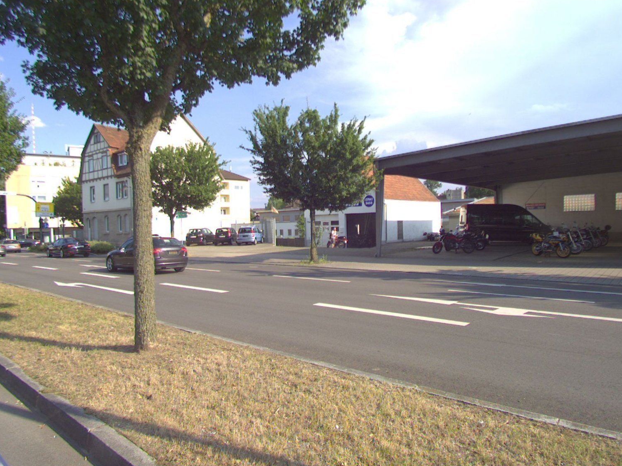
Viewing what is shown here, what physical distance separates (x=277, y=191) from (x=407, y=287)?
10.0 meters

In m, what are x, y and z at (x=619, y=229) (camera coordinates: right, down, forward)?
(22.20, -0.24, 30.58)

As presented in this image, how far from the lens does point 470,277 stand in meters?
13.3

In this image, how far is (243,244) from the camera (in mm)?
34520

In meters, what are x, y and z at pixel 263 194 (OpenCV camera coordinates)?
(-2.44, -1.91, 21.11)

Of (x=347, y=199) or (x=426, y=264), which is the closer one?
(x=426, y=264)

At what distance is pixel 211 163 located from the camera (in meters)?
25.7

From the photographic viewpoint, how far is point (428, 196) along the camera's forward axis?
40.2 meters

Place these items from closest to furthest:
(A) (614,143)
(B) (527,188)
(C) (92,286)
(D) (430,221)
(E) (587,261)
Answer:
(C) (92,286) < (E) (587,261) < (A) (614,143) < (B) (527,188) < (D) (430,221)

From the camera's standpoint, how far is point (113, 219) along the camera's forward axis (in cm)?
3815

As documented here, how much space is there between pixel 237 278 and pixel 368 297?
231 inches

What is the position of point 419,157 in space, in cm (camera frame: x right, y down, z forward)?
(504, -343, 1939)

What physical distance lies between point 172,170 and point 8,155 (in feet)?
44.8

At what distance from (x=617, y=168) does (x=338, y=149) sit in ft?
70.6

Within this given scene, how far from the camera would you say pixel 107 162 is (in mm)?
38433

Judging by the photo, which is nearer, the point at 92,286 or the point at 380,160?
the point at 92,286

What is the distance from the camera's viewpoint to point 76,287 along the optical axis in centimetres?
1185

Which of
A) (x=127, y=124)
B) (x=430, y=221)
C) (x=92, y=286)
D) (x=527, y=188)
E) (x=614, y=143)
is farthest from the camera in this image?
(x=430, y=221)

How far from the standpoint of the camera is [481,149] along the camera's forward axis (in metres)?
17.7

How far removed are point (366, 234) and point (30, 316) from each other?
31954mm

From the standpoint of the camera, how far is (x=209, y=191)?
2558 cm

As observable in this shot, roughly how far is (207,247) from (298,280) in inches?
973
